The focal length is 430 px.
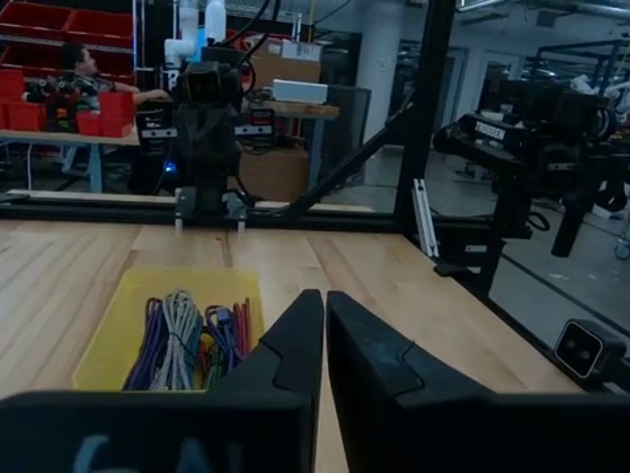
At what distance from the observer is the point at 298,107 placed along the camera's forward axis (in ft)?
7.759

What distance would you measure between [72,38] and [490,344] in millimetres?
4203

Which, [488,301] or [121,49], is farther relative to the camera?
[121,49]

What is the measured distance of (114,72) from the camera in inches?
145.95

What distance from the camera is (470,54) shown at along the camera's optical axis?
512.6 centimetres

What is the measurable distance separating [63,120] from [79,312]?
6.474 ft

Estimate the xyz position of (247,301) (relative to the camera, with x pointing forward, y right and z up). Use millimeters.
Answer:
(419, -68, -65)

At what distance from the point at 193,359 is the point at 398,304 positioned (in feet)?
0.971

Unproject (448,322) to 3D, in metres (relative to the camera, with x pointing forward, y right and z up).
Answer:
(0.525, 0.161, -0.105)

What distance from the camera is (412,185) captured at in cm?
81.1

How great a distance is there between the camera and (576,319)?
0.447m

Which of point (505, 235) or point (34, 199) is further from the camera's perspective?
point (505, 235)

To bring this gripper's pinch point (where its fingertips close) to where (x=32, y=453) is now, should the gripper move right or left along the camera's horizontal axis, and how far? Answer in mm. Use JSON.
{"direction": "left", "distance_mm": 27}

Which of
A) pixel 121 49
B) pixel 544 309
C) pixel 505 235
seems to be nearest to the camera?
pixel 505 235

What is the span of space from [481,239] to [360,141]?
91.92 inches

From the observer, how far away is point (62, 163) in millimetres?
3661

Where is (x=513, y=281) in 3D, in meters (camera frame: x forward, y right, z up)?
(3.090, 1.410, -0.323)

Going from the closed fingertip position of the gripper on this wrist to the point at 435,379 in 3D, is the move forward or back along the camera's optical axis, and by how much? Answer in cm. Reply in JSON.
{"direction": "back", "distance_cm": 4.6}

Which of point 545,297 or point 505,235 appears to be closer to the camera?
point 505,235

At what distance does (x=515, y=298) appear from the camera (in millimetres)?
2823

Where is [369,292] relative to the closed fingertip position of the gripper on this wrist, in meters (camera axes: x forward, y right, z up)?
(0.469, 0.069, -0.055)

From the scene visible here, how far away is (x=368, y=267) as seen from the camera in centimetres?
66.1

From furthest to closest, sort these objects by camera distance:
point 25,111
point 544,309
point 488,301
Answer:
point 544,309 → point 25,111 → point 488,301

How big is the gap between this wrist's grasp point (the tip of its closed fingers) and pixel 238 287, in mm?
335

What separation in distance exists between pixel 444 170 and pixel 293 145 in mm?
3140

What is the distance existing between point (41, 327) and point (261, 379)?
0.440m

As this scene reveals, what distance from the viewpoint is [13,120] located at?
74.79 inches
